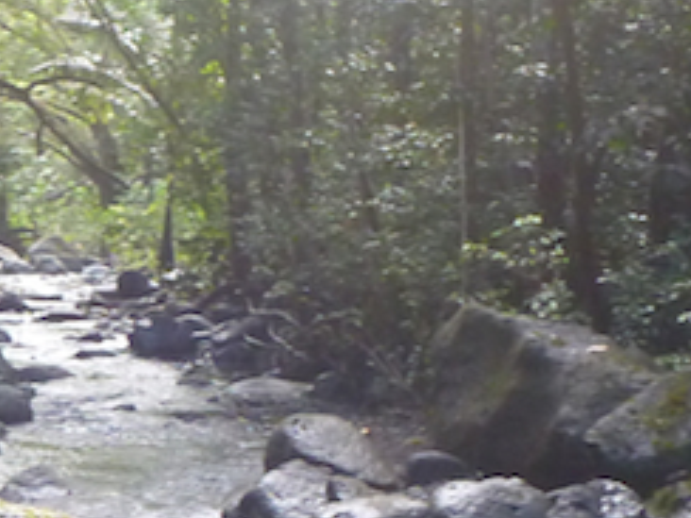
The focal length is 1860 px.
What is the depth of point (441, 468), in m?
9.883
